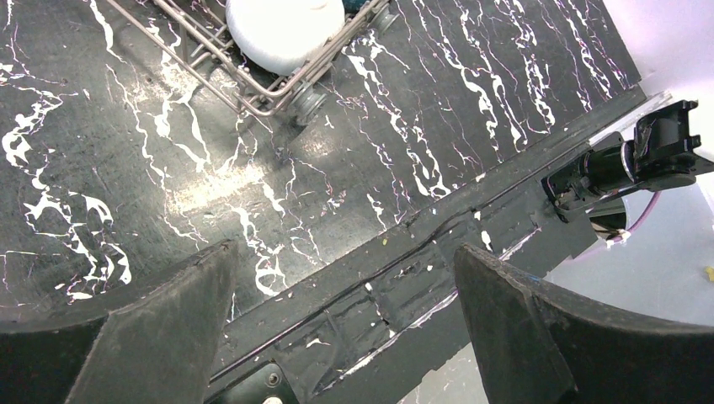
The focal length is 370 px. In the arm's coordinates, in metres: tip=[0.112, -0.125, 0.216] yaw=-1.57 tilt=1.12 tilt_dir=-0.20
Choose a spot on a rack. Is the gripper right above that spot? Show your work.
Rack: at (301, 96)
Spot straight below the gripper: (262, 266)
Error right in the image ≈ 0.009 m
Error up in the image ≈ 0.130 m
Image right, in the arm's axes = (cos(yaw), sin(yaw)) = (cos(-1.57), sin(-1.57)) = (0.001, -1.000)
Image up, in the arm's axes = (-sin(yaw), cos(yaw)) = (1.000, 0.001)
Move = error right × image right + error up × image up = 0.009 × (0.001, -1.000) + 0.130 × (1.000, 0.001) = (0.130, -0.009) m
New position = tip + move = (0.112, -0.125) + (0.130, -0.009) = (0.242, -0.134) m
Distance to move = √(0.130² + (-0.009)²) = 0.130 m
Lined up (within 0.02 m)? 0.130 ≥ 0.02, so no
